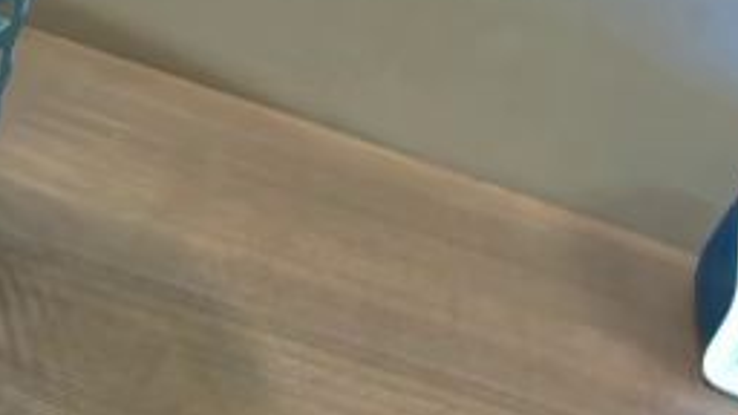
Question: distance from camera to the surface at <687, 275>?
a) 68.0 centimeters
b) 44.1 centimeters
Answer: a) 68.0 centimeters

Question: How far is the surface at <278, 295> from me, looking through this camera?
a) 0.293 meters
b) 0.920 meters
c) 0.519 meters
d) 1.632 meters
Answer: c) 0.519 meters

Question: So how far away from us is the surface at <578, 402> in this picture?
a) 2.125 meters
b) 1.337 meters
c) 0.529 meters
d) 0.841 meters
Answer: c) 0.529 meters

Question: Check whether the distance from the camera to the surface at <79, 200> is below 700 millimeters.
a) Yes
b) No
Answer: a) Yes

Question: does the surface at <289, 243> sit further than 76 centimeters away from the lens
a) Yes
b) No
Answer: b) No

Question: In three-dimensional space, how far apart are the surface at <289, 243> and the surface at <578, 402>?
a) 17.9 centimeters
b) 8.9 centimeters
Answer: a) 17.9 centimeters

